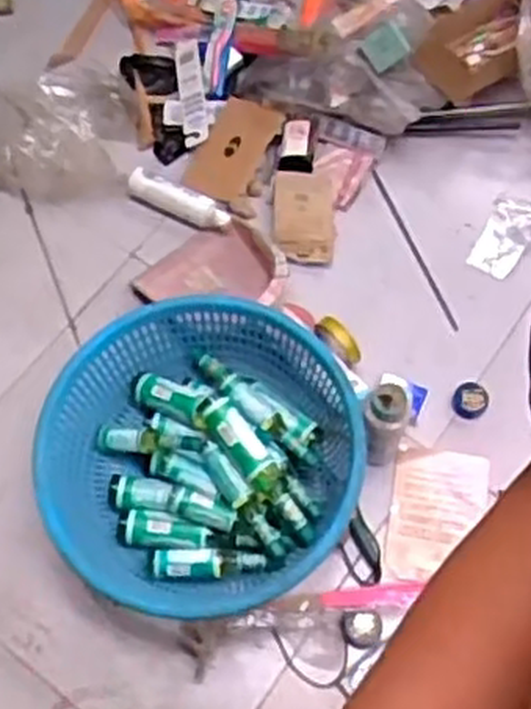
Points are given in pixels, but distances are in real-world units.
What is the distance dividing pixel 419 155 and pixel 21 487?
86.6 cm

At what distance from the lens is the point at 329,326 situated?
1419 mm

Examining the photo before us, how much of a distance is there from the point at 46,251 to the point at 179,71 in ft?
1.326

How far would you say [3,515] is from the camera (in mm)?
1344

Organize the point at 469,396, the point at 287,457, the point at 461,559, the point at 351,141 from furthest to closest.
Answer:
the point at 351,141
the point at 469,396
the point at 287,457
the point at 461,559

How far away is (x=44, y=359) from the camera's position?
4.731 ft

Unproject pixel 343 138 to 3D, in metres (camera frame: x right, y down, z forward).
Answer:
(0.135, -0.374, 1.570)

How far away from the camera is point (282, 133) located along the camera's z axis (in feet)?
5.110

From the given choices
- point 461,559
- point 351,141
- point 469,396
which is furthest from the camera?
point 351,141

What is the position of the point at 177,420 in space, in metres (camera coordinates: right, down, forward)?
(-0.129, 0.096, 1.356)

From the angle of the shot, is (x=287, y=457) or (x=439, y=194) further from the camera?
(x=439, y=194)

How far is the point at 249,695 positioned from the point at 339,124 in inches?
35.81

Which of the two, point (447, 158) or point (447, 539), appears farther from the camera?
point (447, 158)

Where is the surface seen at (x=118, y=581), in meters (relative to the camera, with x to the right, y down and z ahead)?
(-0.193, 0.296, 1.216)

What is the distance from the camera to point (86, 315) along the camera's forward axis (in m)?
1.479

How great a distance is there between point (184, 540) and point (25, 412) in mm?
327

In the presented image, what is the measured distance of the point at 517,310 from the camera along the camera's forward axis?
1474 mm

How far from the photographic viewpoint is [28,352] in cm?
145.5

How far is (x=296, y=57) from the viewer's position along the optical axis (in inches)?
60.87

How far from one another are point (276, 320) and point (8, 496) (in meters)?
0.475

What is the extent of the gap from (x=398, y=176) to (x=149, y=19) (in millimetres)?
528

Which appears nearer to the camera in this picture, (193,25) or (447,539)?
(447,539)

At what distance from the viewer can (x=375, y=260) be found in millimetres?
1510
